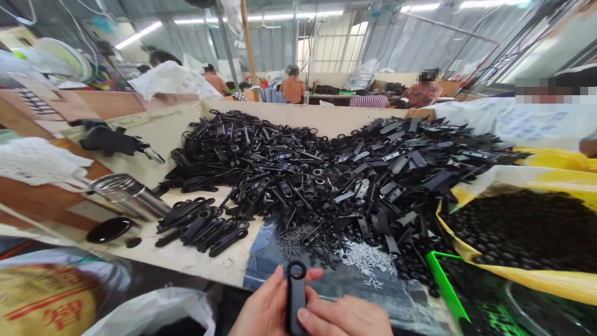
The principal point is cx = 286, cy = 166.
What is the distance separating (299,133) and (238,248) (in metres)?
0.50

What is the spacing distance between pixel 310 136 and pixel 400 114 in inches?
12.10

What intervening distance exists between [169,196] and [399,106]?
253.5 centimetres

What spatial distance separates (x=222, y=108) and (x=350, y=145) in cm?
51.8

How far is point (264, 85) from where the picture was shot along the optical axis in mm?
2590

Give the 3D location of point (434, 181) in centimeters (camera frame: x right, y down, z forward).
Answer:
(34.9, 4.7, 34.8)

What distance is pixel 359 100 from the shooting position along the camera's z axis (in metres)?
2.13

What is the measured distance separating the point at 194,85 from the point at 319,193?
80.1 cm

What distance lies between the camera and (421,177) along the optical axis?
0.39 metres

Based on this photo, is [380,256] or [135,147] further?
[135,147]

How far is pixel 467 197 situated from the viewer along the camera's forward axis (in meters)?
0.33

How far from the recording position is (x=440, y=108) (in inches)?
18.17

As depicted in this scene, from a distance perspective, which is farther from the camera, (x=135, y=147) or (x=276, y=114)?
(x=276, y=114)

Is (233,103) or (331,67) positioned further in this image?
(331,67)

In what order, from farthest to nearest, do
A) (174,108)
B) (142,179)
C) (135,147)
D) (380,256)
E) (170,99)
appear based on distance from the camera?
(170,99), (174,108), (142,179), (135,147), (380,256)

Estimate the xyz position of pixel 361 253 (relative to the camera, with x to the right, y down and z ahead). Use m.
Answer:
(0.165, 0.257, 0.330)

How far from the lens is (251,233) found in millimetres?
378

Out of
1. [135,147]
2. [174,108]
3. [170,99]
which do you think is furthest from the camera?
[170,99]

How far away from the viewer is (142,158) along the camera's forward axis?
0.43 metres

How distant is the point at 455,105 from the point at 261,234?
2.467 ft

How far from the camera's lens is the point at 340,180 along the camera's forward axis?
1.436ft

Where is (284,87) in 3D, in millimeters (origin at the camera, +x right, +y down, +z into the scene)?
(-35, -1507, 2109)

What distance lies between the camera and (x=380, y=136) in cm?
49.6
